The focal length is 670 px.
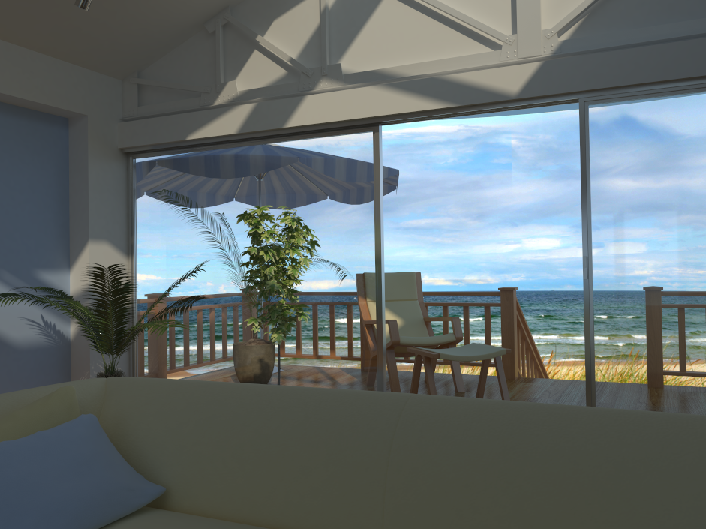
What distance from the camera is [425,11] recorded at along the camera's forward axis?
427cm

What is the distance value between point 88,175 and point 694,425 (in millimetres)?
4549

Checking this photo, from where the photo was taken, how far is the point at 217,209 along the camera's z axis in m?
4.99

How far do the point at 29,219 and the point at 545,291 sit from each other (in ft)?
25.3

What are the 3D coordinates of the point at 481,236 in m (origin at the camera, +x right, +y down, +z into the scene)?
(2.04, -0.44, 10.55)

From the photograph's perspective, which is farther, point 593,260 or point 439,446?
point 593,260

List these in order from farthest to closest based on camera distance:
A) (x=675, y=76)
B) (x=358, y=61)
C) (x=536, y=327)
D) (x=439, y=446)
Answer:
(x=536, y=327), (x=358, y=61), (x=675, y=76), (x=439, y=446)

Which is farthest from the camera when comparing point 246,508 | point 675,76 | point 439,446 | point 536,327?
point 536,327

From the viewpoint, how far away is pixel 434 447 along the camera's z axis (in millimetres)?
1657

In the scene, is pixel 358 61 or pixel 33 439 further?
pixel 358 61

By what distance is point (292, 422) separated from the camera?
6.08 feet

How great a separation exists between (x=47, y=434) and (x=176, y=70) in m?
3.91

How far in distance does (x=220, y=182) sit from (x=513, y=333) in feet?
9.51

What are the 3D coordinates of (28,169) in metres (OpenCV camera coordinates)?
(-2.32, -0.68, 4.74)

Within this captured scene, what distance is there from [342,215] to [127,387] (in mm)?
2549

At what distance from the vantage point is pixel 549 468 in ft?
5.01

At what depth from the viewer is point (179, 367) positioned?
5.14m

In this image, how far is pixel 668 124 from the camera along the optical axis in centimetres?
364

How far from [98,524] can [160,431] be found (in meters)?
0.37

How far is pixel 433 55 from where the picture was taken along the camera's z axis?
4.24 metres

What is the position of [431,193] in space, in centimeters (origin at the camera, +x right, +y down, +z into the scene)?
(125, -115, 1069)

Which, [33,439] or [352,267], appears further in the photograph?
[352,267]

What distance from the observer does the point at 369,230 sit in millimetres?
4462
